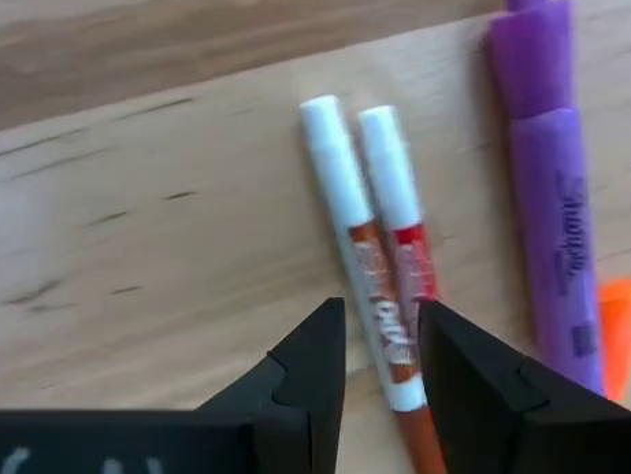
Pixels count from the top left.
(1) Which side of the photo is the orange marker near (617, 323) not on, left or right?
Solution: left
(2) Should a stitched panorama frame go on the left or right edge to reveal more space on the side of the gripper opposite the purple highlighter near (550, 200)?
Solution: left
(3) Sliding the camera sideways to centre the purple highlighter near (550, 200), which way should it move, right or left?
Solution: right
